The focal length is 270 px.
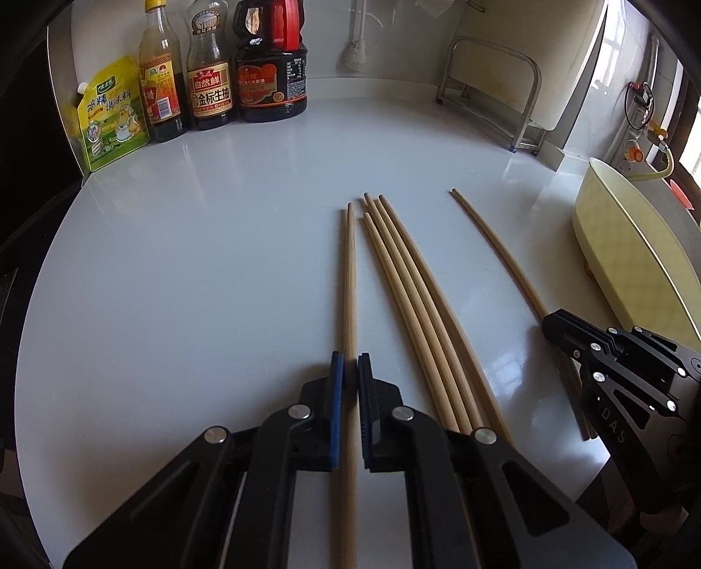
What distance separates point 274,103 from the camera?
0.914ft

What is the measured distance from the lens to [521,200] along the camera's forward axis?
23.9 cm

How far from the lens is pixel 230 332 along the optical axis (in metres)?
0.136

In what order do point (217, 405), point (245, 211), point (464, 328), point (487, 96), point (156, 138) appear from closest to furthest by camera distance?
point (217, 405)
point (464, 328)
point (245, 211)
point (156, 138)
point (487, 96)

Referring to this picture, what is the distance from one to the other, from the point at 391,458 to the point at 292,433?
0.094 ft

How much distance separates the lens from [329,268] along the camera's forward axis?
0.164 metres

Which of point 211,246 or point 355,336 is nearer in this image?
point 355,336

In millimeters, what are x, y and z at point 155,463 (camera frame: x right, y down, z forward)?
(-100, 88, 89)

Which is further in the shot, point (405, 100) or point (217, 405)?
point (405, 100)

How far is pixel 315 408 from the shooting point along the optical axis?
8.2 cm

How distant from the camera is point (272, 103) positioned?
0.909 feet

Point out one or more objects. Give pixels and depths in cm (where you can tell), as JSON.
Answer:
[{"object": "white counter", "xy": [197, 271], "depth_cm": 15.6}, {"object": "yellow-green pouch", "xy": [112, 114]}, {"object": "metal rack", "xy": [496, 87], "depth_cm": 29.5}]

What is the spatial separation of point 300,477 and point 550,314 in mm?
175

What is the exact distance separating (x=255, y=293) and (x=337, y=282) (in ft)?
0.161

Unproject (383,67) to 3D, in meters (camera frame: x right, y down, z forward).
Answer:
(0.061, -0.407, 0.352)

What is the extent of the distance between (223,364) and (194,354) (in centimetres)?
1.9

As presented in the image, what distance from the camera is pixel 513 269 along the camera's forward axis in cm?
17.7

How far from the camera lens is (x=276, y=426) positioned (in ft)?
0.222
